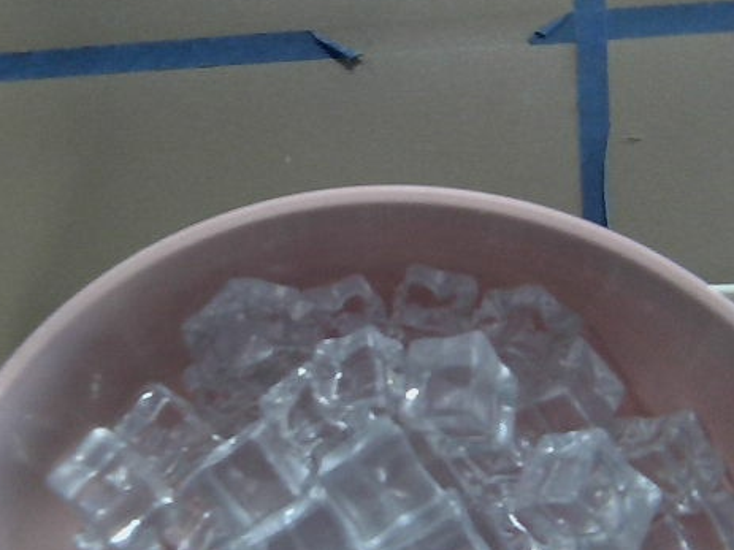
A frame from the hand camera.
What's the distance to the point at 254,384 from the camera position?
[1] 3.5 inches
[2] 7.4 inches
[2] 7.4 inches
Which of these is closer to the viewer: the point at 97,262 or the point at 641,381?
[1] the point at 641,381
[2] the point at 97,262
[1] the point at 641,381
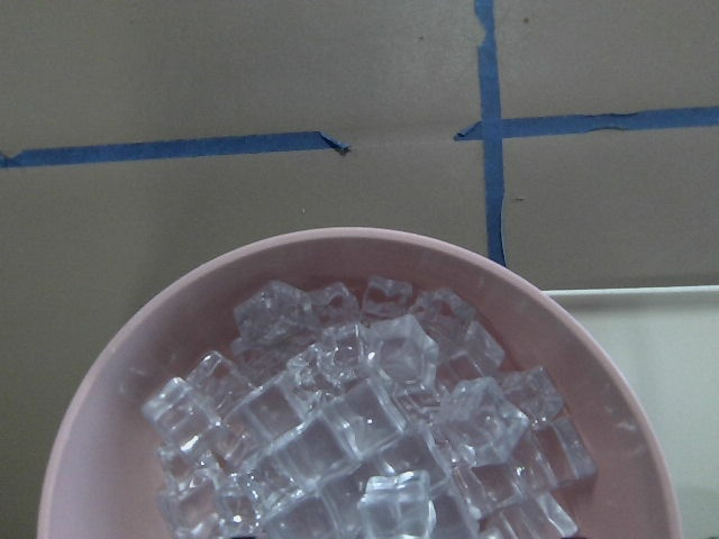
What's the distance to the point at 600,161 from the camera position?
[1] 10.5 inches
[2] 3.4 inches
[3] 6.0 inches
[1] 10.5 inches
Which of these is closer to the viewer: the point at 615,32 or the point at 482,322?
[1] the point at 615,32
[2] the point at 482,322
[2] the point at 482,322
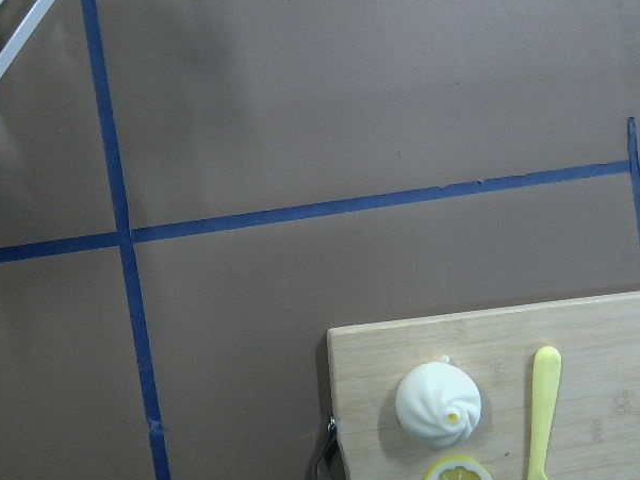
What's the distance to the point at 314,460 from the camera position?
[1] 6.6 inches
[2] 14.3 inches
[2] 14.3 inches
